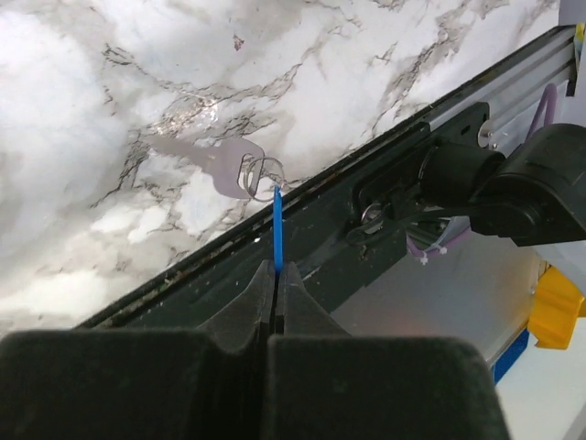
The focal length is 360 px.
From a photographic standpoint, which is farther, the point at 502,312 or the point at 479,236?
the point at 502,312

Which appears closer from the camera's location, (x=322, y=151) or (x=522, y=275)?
(x=322, y=151)

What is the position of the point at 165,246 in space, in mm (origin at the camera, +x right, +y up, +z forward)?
(-84, -14, 231)

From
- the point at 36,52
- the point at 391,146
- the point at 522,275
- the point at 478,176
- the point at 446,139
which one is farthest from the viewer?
the point at 522,275

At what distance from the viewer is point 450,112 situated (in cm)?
36.0

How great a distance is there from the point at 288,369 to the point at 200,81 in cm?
20.9

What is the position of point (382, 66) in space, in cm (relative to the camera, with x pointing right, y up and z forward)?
(7.0, 12.7, 28.7)

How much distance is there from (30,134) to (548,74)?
0.55 meters

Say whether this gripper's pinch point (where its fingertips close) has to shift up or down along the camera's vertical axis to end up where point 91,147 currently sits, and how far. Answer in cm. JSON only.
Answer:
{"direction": "up", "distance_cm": 5.9}

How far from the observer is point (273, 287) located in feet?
0.38

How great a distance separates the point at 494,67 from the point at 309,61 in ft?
0.82

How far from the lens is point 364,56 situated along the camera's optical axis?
27.3 centimetres

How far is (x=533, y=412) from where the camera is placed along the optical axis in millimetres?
1921

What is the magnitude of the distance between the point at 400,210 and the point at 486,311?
37.9cm

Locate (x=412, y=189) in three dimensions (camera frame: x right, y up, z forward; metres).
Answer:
(0.112, 0.034, 0.343)

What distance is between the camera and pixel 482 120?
0.39m

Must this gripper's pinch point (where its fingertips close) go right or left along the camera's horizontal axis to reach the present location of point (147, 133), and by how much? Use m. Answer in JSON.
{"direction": "left", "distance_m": 0.077}

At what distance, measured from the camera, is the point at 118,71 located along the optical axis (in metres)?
0.18

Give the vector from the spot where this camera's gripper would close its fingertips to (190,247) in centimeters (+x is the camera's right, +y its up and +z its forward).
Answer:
(-6.4, 0.3, 9.3)

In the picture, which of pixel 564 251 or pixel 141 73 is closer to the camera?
pixel 141 73

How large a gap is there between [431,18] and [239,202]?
227mm

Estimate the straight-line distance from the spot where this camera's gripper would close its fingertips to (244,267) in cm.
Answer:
13.1

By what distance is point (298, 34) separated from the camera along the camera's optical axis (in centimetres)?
23.5

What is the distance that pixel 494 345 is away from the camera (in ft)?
2.27

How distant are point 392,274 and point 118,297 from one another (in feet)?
0.91

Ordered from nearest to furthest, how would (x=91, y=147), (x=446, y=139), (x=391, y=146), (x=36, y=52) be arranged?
(x=36, y=52) < (x=91, y=147) < (x=391, y=146) < (x=446, y=139)

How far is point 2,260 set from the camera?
18.2 cm
